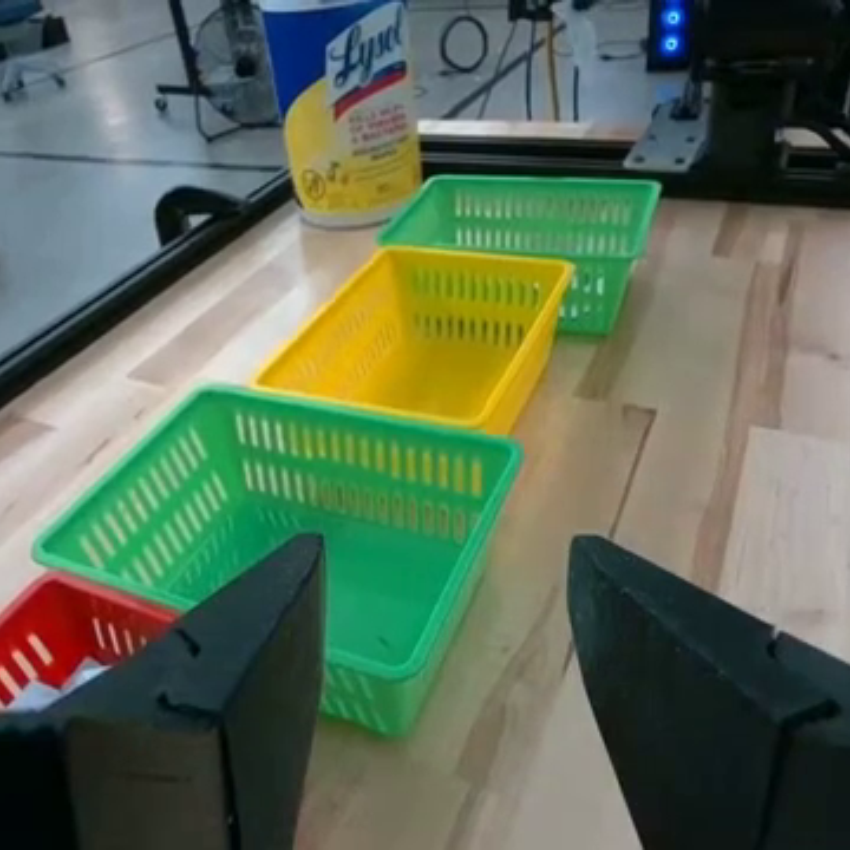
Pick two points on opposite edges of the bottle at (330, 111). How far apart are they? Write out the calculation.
Physical size ≈ 10.0 cm
Edge pixels: (282, 116), (414, 103)
Apparent size = sqrt((414 - 282)^2 + (116 - 103)^2) = 133 px
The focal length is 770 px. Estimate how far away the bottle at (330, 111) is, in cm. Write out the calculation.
Depth = focal length * physical size / apparent size = 770 * 10.0 / 133 = 57.9 cm
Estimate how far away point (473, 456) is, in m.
0.296
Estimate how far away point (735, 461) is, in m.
0.350
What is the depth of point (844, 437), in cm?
35.2
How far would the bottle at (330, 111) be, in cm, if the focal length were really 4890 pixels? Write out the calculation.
Depth = focal length * physical size / apparent size = 4890 * 10.0 / 133 = 367.7 cm
